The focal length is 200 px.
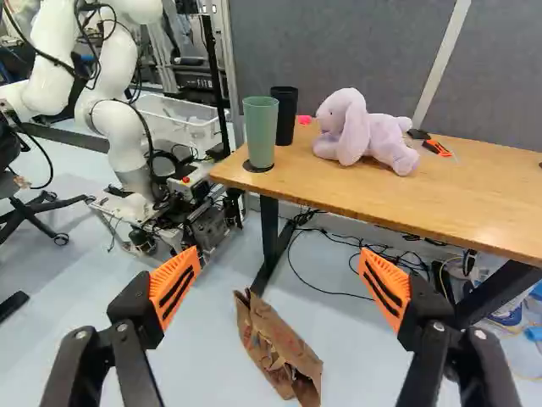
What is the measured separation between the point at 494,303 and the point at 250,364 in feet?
3.02

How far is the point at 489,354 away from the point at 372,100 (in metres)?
0.92

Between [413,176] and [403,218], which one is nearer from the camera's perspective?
[403,218]

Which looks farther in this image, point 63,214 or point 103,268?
point 63,214

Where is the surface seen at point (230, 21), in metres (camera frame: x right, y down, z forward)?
(-0.192, -0.756, 0.792)

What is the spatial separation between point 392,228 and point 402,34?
692 mm

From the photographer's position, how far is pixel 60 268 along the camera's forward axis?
3.708 feet

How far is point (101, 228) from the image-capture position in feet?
4.50

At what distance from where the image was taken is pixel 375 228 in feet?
3.97

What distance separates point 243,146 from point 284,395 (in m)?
0.88

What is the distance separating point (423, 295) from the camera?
0.394 ft

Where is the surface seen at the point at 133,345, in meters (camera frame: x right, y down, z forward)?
(-0.070, 0.065, 0.096)

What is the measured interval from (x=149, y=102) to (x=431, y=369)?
4.211 ft

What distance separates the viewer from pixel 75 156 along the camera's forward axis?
2201 mm

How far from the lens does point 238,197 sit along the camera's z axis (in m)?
1.15

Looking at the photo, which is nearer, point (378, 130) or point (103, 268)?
point (378, 130)

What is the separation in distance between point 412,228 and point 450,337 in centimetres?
36.8

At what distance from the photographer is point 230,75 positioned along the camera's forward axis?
36.01 inches

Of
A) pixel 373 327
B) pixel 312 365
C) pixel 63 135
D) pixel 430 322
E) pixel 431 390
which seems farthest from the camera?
pixel 63 135

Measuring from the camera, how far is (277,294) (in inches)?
40.35

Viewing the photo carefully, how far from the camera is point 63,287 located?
1041 mm

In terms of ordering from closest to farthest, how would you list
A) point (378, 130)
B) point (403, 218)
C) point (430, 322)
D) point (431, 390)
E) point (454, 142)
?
1. point (431, 390)
2. point (430, 322)
3. point (403, 218)
4. point (378, 130)
5. point (454, 142)

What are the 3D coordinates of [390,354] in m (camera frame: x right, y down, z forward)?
(0.467, 0.598, 0.833)
